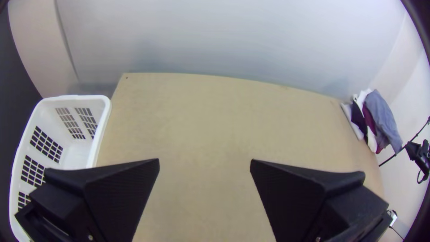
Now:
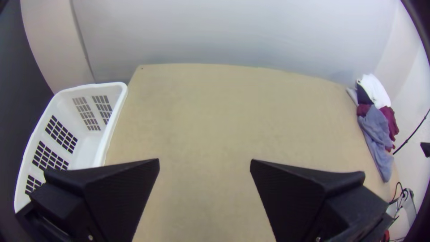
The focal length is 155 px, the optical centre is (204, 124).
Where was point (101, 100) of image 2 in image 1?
[84, 112]
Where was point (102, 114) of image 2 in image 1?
[86, 124]
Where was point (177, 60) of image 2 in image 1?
[165, 65]
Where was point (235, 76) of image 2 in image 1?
[227, 92]
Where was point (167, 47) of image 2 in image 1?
[155, 51]
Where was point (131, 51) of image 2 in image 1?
[117, 54]
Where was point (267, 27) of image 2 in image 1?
[265, 35]
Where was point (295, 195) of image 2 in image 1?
on the gripper
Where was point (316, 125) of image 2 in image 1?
[308, 149]
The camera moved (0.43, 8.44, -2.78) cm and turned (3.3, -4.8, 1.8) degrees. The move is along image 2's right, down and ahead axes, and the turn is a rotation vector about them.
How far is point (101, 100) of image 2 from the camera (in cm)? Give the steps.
Same point in image 1: (84, 112)
Lens distortion: too large to triangulate
Depth by eye ~ 47.7 cm
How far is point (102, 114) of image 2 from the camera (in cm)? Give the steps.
Same point in image 1: (86, 124)
Lens distortion: too large to triangulate
Depth by eye ~ 52.8 cm
